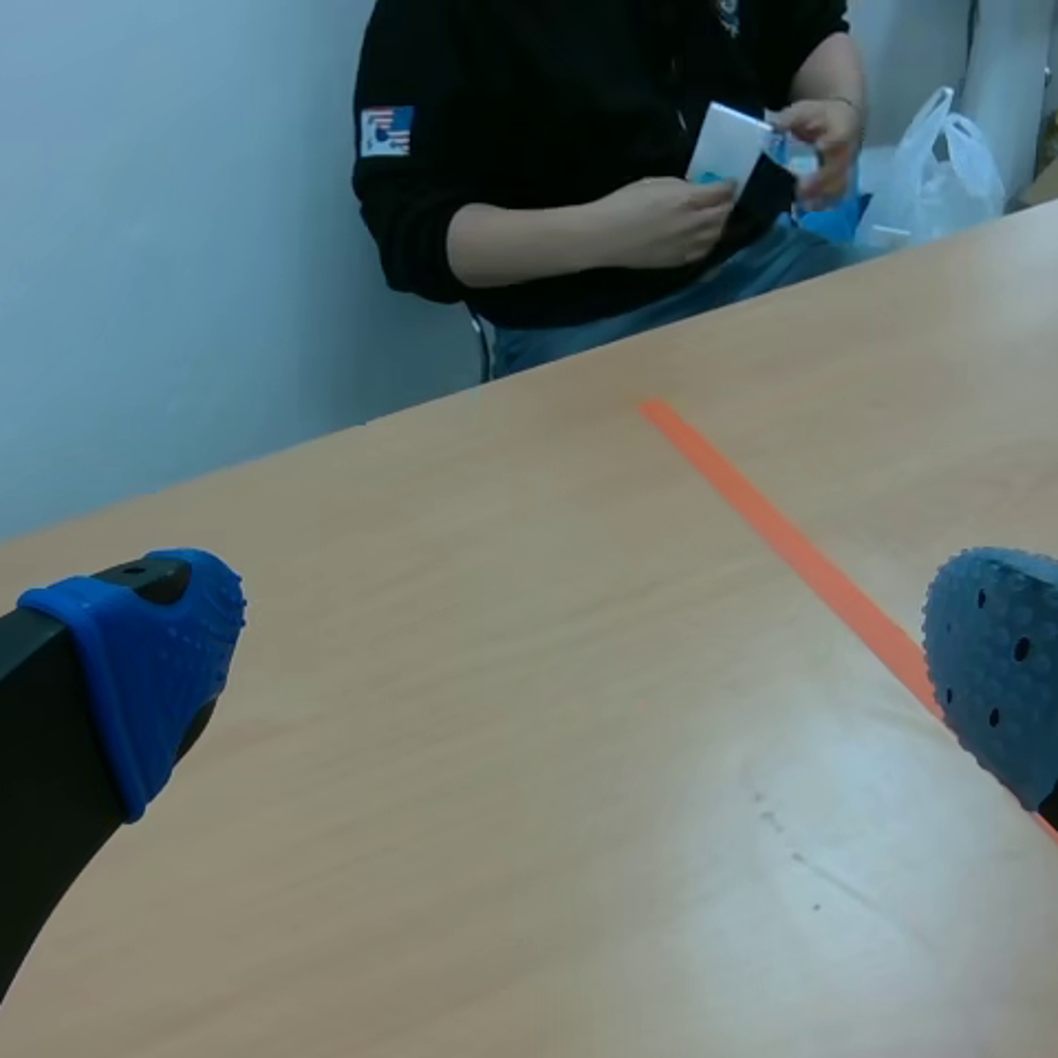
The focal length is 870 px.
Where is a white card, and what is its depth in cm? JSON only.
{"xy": [732, 144], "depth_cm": 80.8}
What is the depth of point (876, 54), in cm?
226.3
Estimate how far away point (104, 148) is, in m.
0.800
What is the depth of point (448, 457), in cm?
57.7
